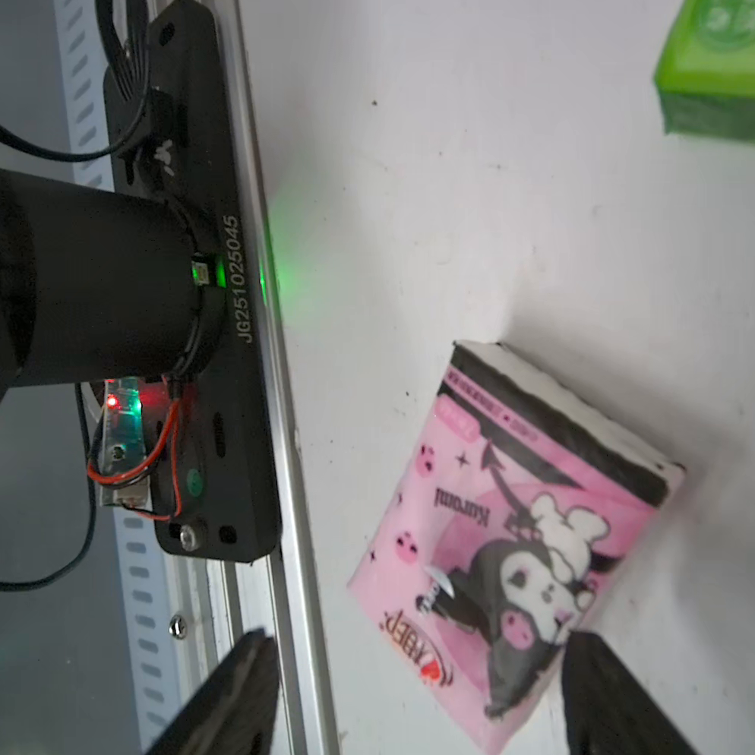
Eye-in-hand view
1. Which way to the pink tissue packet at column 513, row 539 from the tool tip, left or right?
right
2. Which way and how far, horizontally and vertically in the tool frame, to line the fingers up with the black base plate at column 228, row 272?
left 65 mm, up 36 mm
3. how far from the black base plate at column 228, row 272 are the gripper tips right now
136 mm
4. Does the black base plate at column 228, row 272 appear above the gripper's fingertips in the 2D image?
yes
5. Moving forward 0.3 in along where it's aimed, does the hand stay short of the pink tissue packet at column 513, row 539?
yes
